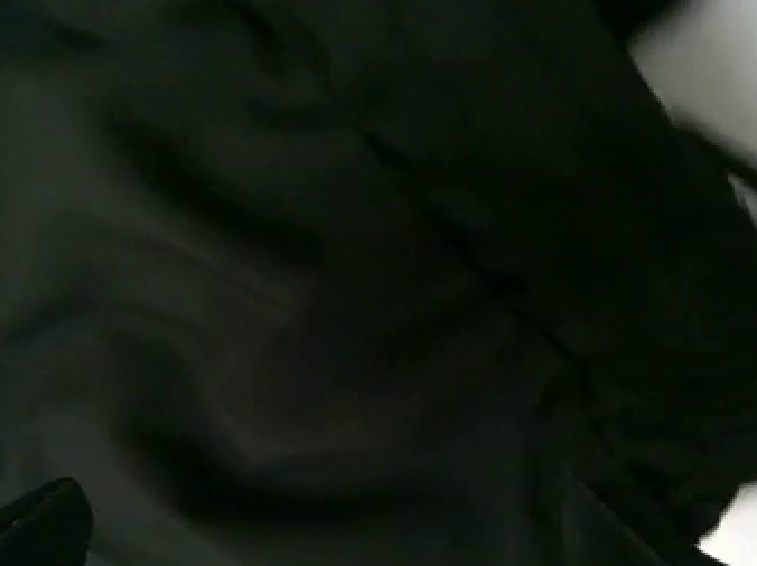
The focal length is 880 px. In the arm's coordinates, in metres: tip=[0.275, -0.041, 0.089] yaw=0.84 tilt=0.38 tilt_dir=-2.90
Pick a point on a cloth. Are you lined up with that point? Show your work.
Cloth: at (249, 191)
Going straight down, the gripper lands at: (390, 364)
Gap right in the image ≈ -0.028 m
Gap up in the image ≈ 0.034 m
Image right, in the arm's axes = (cos(yaw), sin(yaw)) = (cos(0.84), sin(0.84)) = (0.667, 0.745)
Image up, in the arm's axes = (-sin(yaw), cos(yaw)) = (-0.745, 0.667)
Move = gap right · image right + gap up · image up = -0.028 · (0.667, 0.745) + 0.034 · (-0.745, 0.667) = (-0.044, 0.002) m
Goal = tip + move = (0.275, -0.041) + (-0.044, 0.002) = (0.231, -0.039) m
Distance to move = √((-0.044)² + 0.002²) = 0.044 m
Lined up (within 0.02 m)? 0.044 ≥ 0.02, so no
